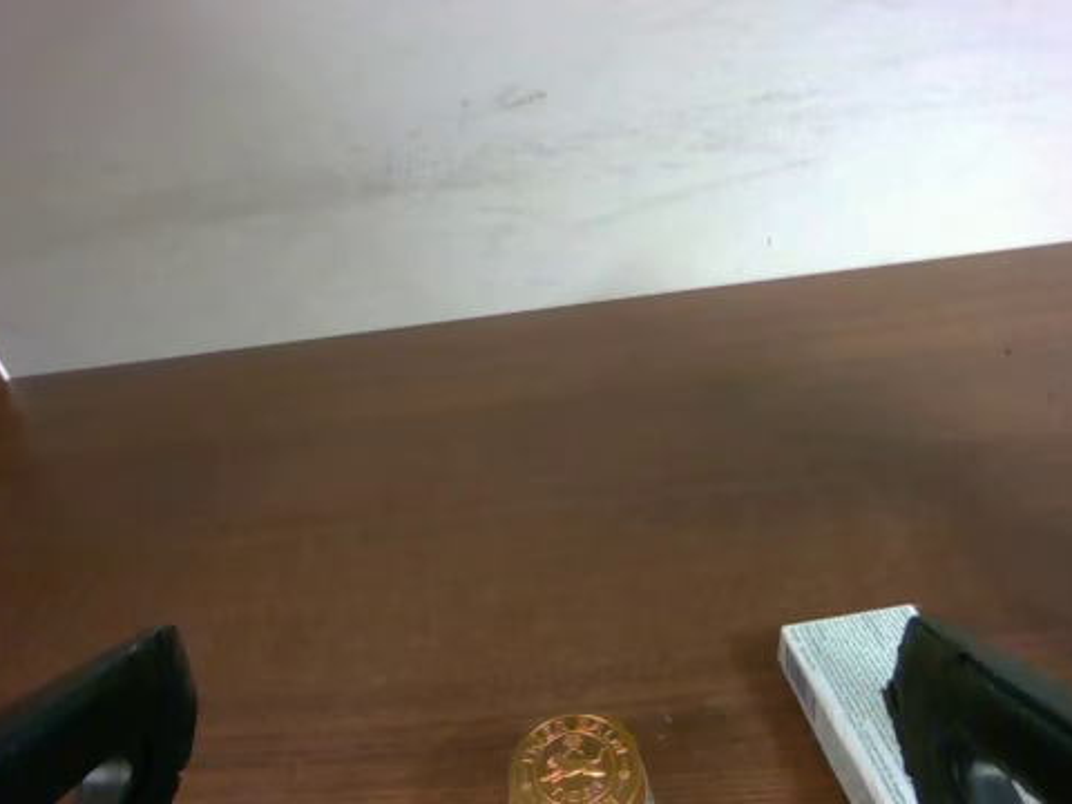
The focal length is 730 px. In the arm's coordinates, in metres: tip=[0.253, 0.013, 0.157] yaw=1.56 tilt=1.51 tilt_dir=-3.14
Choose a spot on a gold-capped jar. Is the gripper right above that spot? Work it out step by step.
Gold-capped jar: pixel (575, 758)
Going straight down, the gripper lands: below the picture
Offset right in the picture ≈ -0.009 m
Offset up in the picture ≈ 0.063 m
Picture right, in the arm's axes = (cos(yaw), sin(yaw)) = (cos(1.56), sin(1.56)) = (0.011, 1.000)
Picture up, in the arm's axes = (-sin(yaw), cos(yaw)) = (-1.000, 0.011)
Move = offset right × picture right + offset up × picture up = -0.009 × (0.011, 1.000) + 0.063 × (-1.000, 0.011) = (-0.063, -0.008) m
Goal = tip + move = (0.253, 0.013) + (-0.063, -0.008) = (0.190, 0.005) m
Distance to move = √((-0.063)² + (-0.008)²) = 0.064 m
Lined up (within 0.02 m)? 0.064 ≥ 0.02, so no
